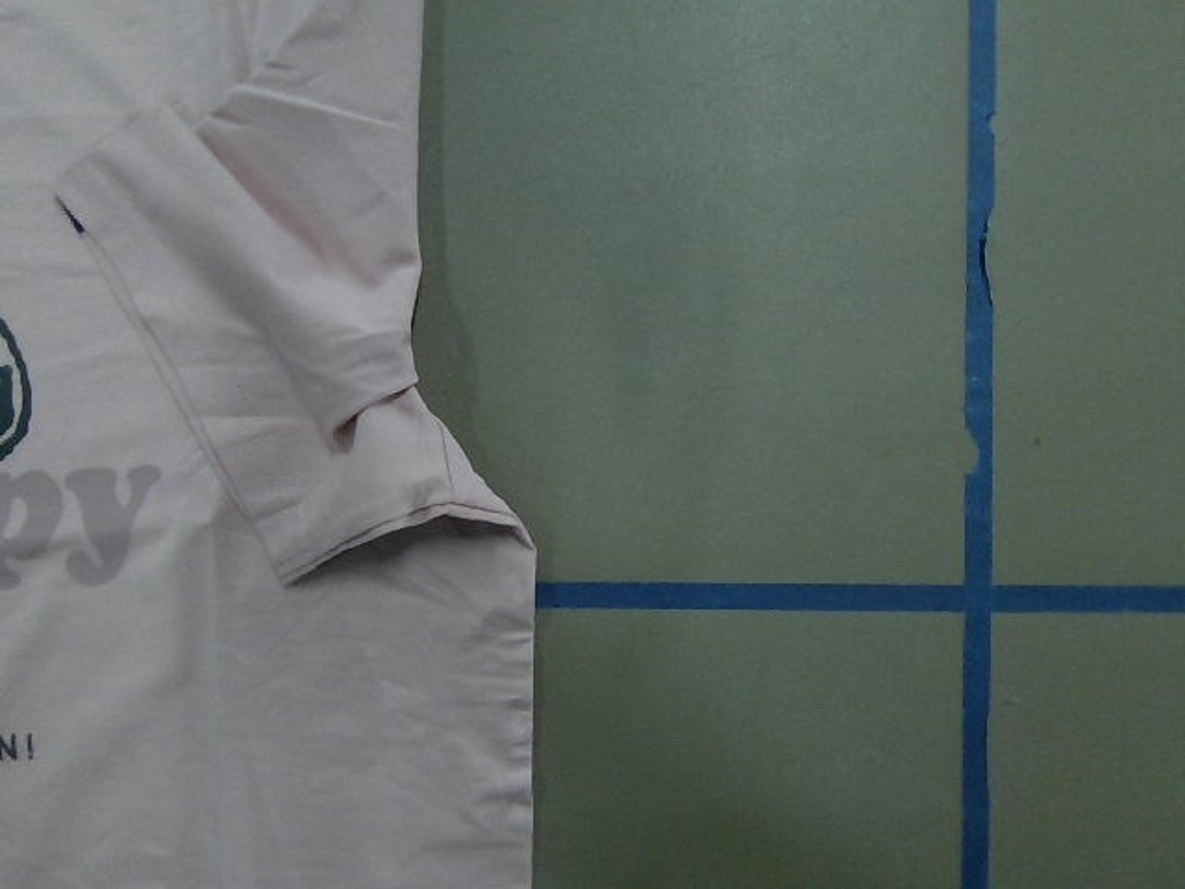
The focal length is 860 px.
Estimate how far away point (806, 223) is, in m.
0.315
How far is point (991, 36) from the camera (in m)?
0.314
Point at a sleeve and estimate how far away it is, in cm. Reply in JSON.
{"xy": [249, 226], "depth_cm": 31.9}
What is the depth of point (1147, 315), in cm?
31.2
